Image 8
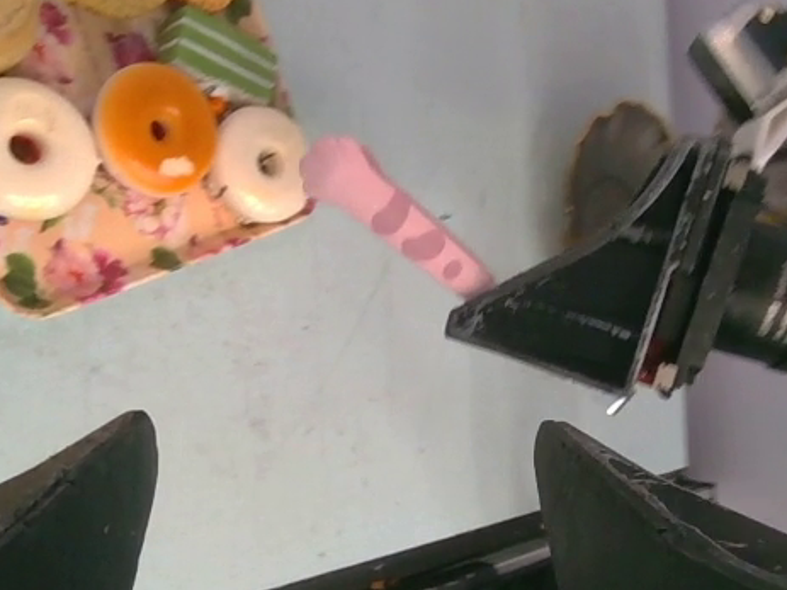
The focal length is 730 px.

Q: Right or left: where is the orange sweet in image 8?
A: left
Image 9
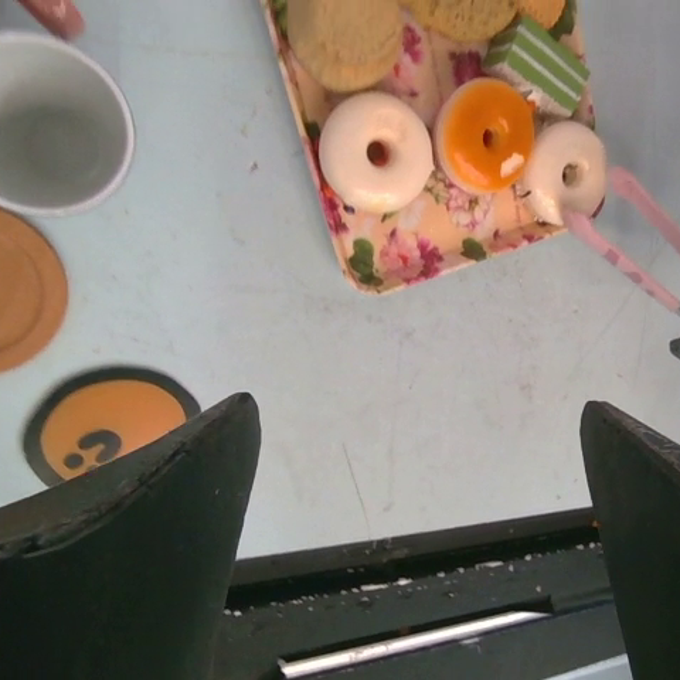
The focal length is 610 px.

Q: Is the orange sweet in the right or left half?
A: right
